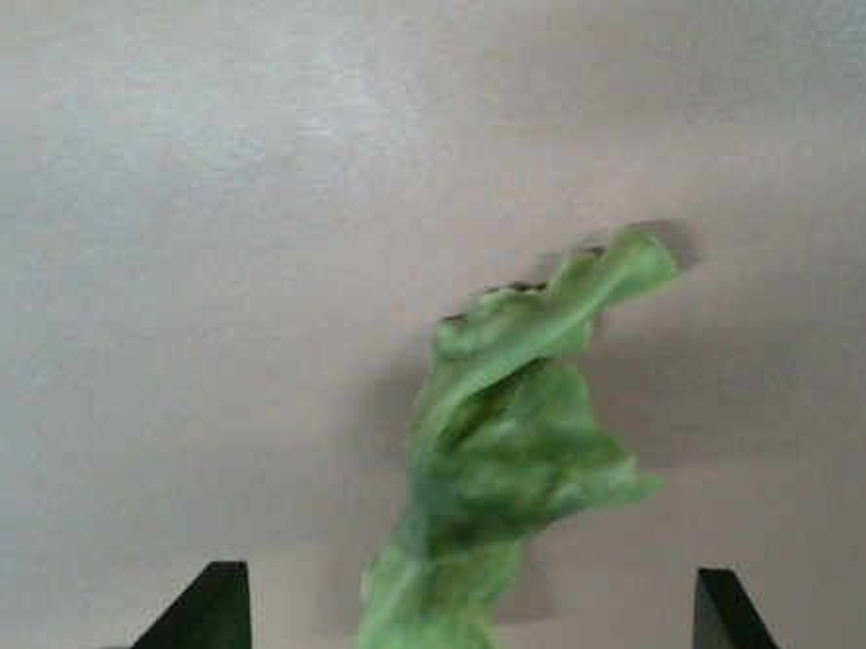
(1) Move the jaws to point at the green lettuce leaf: how far each way?
Solution: 0.7 cm to the right and 2.8 cm up to line up with the green lettuce leaf.
(2) Along the approach vector, what's the offset from the TCP to the green lettuce leaf?
Solution: Around 2.2 cm forward.
